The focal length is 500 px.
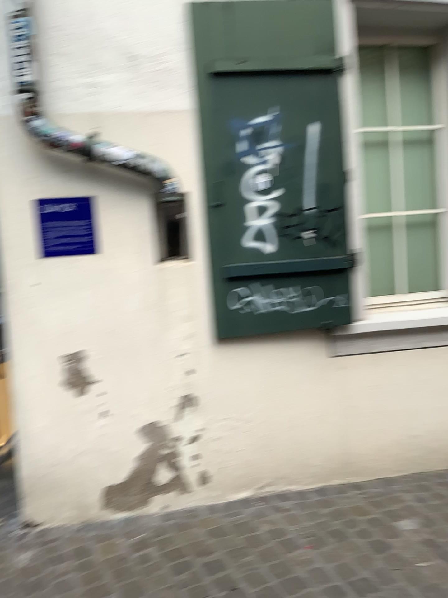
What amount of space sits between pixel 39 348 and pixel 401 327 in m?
1.90

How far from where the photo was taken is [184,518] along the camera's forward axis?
2.44 m

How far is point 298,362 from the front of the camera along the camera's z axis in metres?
2.66

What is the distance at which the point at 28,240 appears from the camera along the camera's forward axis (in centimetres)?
239

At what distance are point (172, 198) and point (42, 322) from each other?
0.88 meters

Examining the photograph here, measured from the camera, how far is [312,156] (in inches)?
100.0

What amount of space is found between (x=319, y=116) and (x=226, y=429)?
1.68m

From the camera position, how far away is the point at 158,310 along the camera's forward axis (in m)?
2.51

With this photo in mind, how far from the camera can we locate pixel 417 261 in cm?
313

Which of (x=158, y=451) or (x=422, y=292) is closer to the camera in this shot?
(x=158, y=451)

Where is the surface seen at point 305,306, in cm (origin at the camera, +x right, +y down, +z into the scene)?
(43, 7, 258)

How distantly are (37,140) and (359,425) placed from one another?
2.22 meters

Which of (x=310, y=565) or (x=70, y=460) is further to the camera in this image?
(x=70, y=460)

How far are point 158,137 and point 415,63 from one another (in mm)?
1696

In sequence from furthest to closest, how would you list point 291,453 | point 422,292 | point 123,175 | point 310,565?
point 422,292
point 291,453
point 123,175
point 310,565

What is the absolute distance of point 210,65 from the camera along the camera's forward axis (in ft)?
8.02

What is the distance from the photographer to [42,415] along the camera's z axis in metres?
2.44

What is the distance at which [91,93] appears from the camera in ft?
7.89

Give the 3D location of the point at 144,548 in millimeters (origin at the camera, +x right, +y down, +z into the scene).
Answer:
(-347, 1136, 2211)

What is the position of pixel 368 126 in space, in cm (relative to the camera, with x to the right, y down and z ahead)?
(88, -100, 300)

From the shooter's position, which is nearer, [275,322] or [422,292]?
[275,322]

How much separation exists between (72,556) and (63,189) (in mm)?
1662

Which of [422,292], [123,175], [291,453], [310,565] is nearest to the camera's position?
[310,565]
